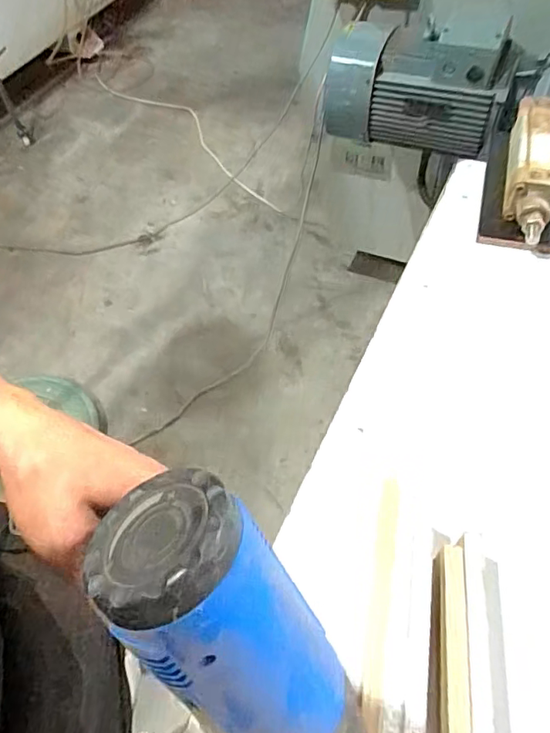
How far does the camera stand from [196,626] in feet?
0.69

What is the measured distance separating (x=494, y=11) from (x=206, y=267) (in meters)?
1.26

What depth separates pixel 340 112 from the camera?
0.99m

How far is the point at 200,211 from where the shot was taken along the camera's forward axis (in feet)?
6.95

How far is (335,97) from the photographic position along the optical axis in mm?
963

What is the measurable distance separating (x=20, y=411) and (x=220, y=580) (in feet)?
0.49

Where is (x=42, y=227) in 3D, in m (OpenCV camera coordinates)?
(-0.956, -0.570, 2.120)

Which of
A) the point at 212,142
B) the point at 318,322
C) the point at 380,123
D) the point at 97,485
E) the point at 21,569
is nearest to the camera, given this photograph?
the point at 97,485

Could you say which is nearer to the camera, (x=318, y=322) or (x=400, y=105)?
(x=400, y=105)

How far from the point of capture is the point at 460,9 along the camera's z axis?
2.885ft

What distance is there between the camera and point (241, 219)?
2.06 meters

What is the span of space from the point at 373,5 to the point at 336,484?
95.6 centimetres

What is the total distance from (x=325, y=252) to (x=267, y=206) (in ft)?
1.05

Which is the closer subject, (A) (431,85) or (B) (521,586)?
(B) (521,586)

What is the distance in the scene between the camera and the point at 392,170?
1385 mm

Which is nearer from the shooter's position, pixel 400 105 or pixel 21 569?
pixel 21 569

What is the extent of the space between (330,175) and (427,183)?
1.016 ft

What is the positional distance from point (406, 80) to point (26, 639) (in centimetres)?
94.5

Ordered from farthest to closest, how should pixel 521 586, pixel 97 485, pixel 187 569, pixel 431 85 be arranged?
pixel 431 85 > pixel 521 586 > pixel 97 485 > pixel 187 569

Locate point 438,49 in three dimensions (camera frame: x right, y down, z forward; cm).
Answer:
(27.3, -52.9, 86.3)

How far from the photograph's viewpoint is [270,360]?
5.122ft

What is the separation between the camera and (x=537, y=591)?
0.50 m

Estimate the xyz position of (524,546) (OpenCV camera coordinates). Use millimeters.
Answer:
(229, 165, 512)
